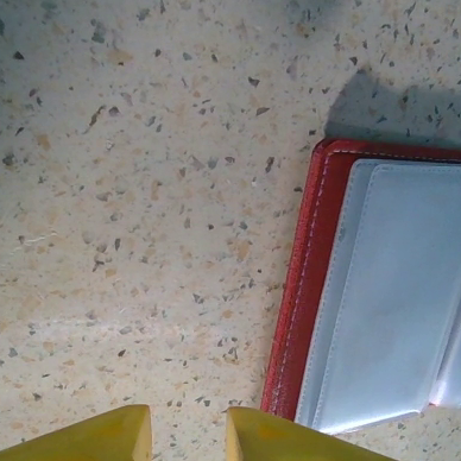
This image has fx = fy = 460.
| jaw tip to the wallet distance | 102 mm |
